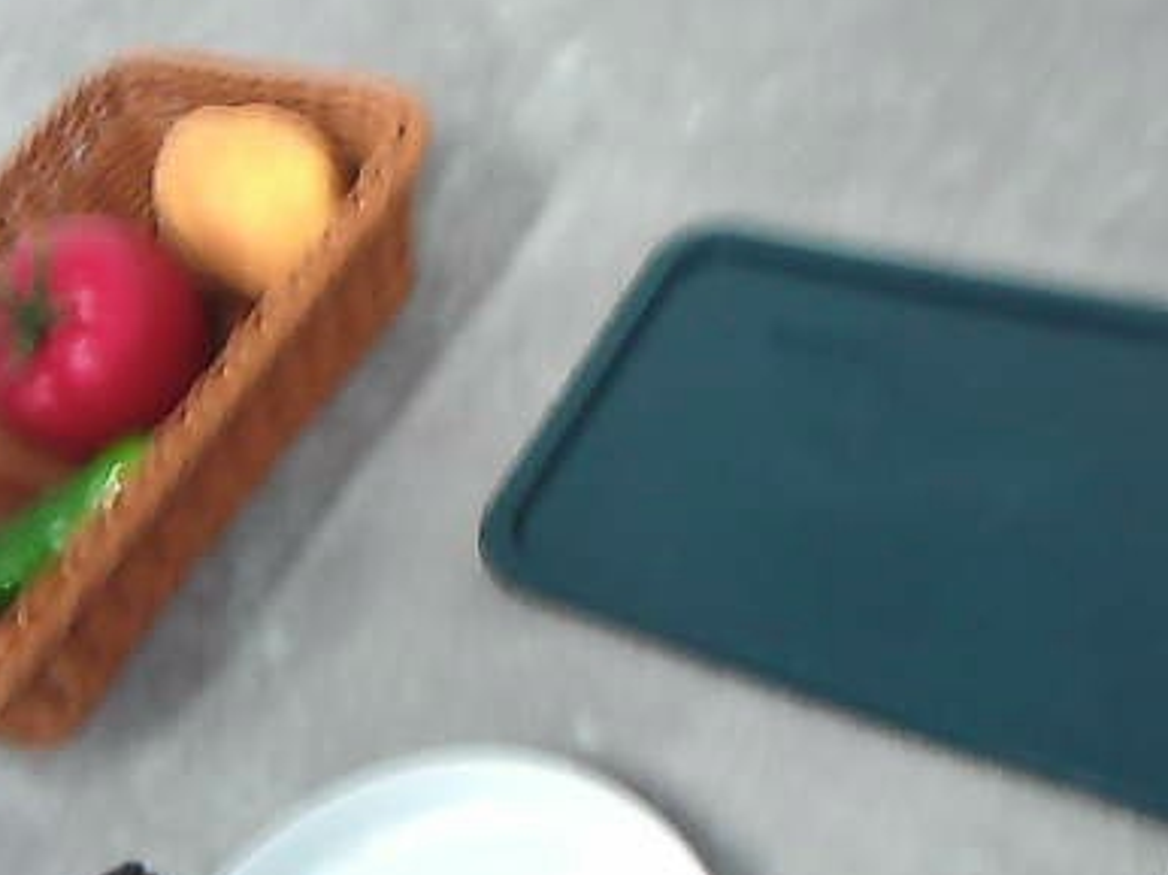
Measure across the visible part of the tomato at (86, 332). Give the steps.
True size: about 8.3 cm
Opposite edges: (3, 417), (167, 252)
Size in the image = sqrt((167 - 3)^2 + (417 - 252)^2) = 233 px
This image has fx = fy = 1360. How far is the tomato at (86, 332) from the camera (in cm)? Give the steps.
Distance = focal length * true size / size in the image = 1360 * 8.3 / 233 = 48.4 cm
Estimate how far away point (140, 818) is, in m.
0.442
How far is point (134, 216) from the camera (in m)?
0.594
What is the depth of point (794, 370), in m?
0.463
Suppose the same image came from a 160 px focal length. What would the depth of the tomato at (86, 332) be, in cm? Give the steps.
Distance = focal length * true size / size in the image = 160 * 8.3 / 233 = 5.7 cm
